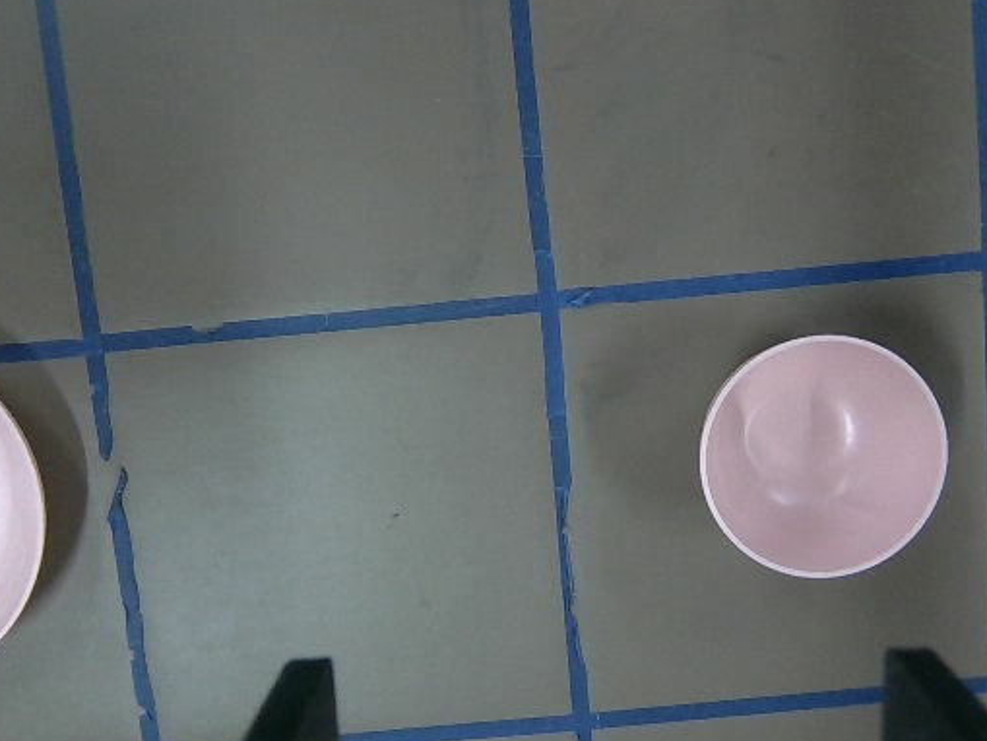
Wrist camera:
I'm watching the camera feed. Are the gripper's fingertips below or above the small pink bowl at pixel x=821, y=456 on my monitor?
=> Below.
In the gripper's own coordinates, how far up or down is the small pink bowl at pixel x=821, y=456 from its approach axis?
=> 3.4 cm down.
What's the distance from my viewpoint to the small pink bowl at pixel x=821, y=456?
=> Around 48.8 cm.
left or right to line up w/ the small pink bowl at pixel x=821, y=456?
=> Right.
